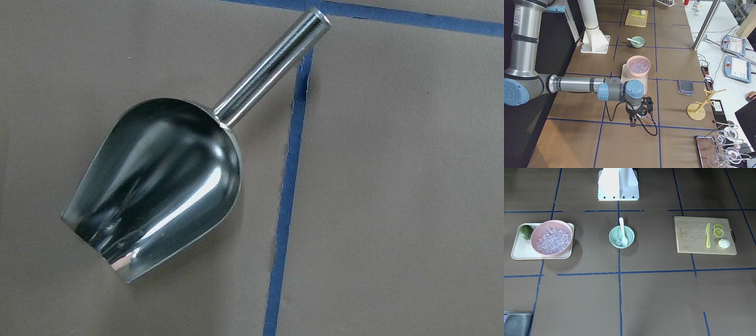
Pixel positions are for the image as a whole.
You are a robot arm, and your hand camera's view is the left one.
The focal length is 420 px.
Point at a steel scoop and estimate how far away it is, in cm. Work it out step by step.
Pixel: (161, 180)
Edge pixels: (94, 249), (321, 12)
Span in the image = √((321 - 94)² + (249 - 12)²) = 328 px
Real span ≈ 23.7 cm
Depth = focal length · real span / span in the image = 420 · 23.7 / 328 = 30.3 cm
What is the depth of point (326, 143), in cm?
32.4
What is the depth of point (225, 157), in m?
0.290
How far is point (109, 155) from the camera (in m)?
0.291
